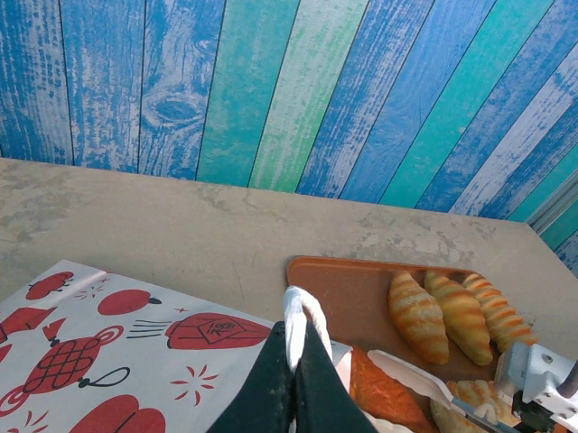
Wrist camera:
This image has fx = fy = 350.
Say the move that gets the fingers lined up with the paper bag seen at (108, 361).
Left 12.0 cm / down 11.5 cm
How far ahead of the fingertips, in the direction they point, is the paper bag seen at (108, 361)?
9.0 cm
